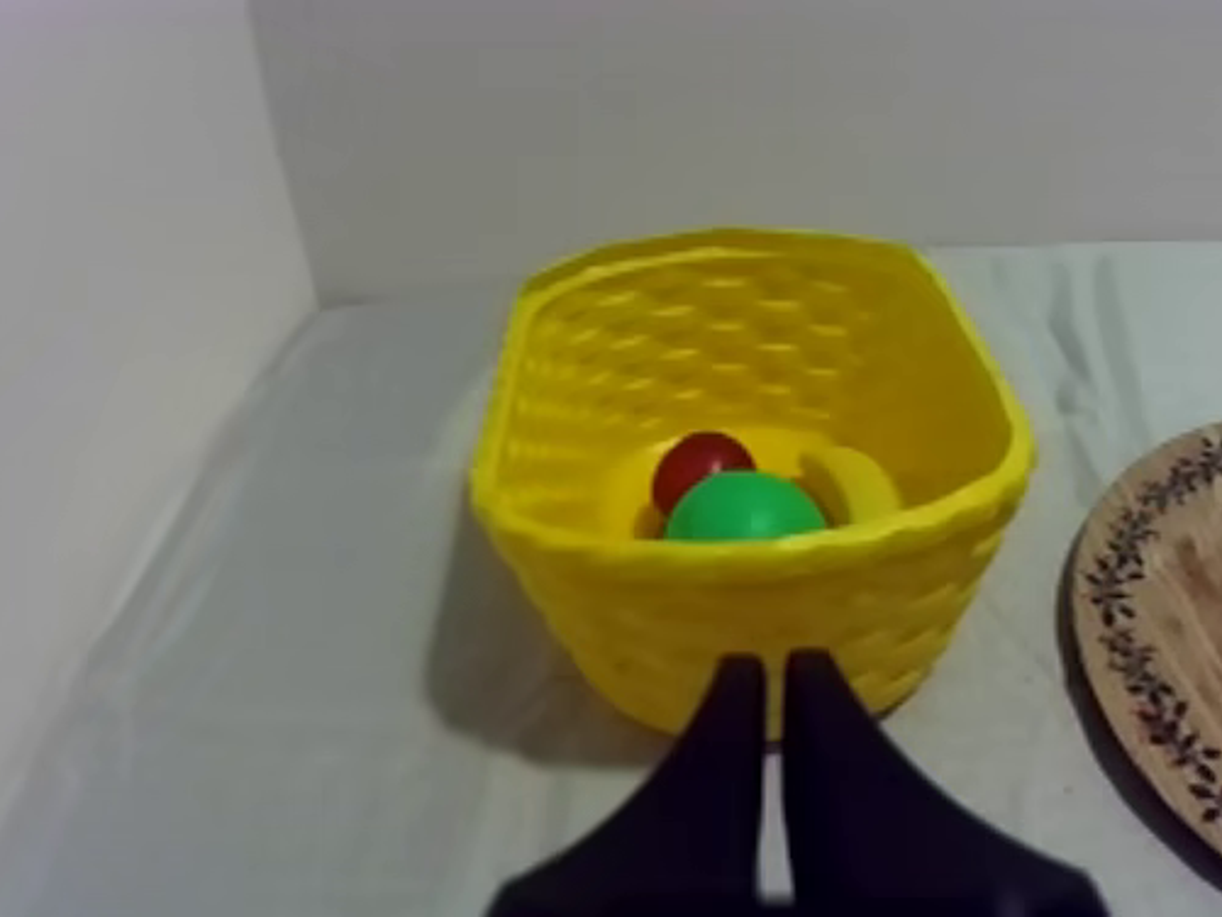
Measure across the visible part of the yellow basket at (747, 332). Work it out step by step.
Physical size ≈ 17.8 cm
Opposite edges: (471, 475), (1025, 487)
Size in pixels = √((1025 − 471)² + (487 − 475)²) = 554 px
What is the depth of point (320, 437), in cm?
53.9
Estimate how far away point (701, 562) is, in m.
0.257
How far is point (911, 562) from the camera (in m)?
0.276
